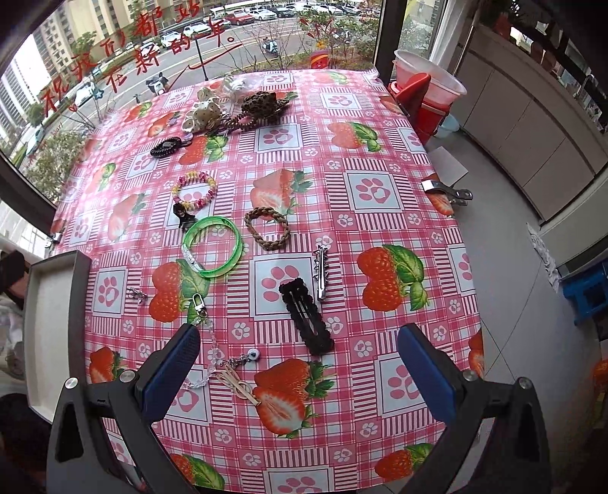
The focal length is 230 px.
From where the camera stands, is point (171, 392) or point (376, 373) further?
point (376, 373)

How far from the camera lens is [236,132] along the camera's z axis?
0.354 meters

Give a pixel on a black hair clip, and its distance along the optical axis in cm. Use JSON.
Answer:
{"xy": [308, 317], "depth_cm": 23.7}

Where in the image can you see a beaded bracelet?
(194, 192)

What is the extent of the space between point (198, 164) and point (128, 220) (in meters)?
0.145

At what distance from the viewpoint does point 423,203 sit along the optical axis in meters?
0.295

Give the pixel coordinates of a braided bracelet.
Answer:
(267, 228)

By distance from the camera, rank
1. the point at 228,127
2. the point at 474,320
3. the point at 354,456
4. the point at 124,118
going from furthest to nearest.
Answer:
the point at 124,118 → the point at 228,127 → the point at 474,320 → the point at 354,456

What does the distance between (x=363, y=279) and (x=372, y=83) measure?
1.623ft

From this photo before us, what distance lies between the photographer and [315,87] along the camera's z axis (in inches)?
16.23

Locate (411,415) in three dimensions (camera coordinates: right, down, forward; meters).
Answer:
(0.126, 0.173, 0.193)

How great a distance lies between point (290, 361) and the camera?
0.222 meters

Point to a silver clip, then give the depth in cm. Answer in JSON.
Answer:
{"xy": [321, 272], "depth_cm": 24.9}

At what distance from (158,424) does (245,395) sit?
0.421ft

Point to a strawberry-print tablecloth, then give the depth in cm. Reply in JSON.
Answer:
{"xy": [380, 228], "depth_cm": 27.7}

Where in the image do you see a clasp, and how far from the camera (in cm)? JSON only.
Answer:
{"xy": [201, 309], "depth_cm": 23.9}

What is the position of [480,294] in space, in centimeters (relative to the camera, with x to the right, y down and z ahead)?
(82.3, 15.9, 80.5)

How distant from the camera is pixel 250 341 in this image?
231mm

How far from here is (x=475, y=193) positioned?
3.267 ft

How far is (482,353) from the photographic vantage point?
0.688 ft

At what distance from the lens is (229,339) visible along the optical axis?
0.232 metres

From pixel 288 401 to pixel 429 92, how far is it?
45.98 inches

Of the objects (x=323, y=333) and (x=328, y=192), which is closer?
(x=323, y=333)
